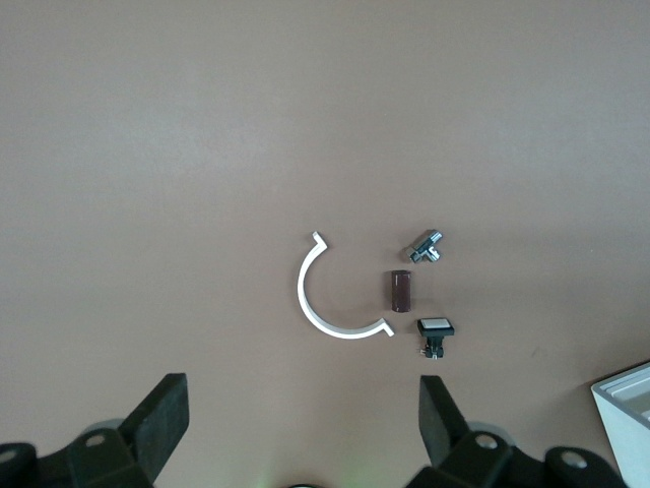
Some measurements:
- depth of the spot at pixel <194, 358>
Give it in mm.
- 639 millimetres
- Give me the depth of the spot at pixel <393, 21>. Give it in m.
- 0.557 metres
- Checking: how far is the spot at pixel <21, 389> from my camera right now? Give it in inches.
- 25.4 inches
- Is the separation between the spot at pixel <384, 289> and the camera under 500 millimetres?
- no
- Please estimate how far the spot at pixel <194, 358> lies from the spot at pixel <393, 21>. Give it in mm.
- 596 millimetres
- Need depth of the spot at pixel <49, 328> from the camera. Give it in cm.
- 62.8 centimetres
